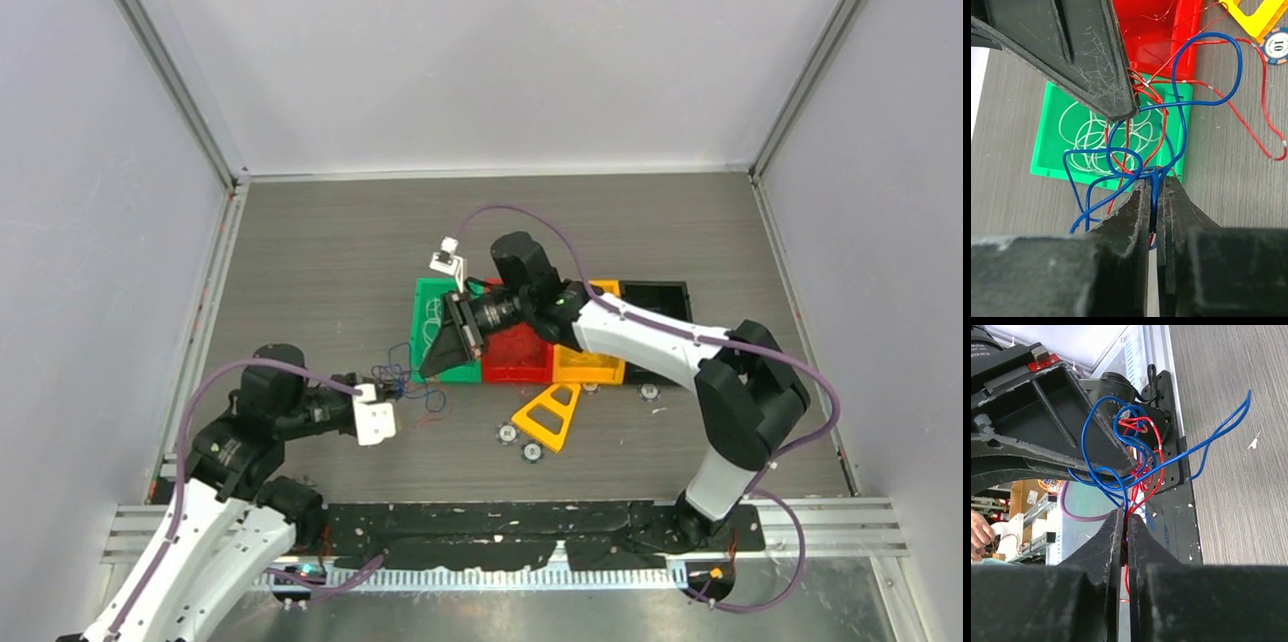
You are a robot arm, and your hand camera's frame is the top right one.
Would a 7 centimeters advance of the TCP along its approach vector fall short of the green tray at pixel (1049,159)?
yes

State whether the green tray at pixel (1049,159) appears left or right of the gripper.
left

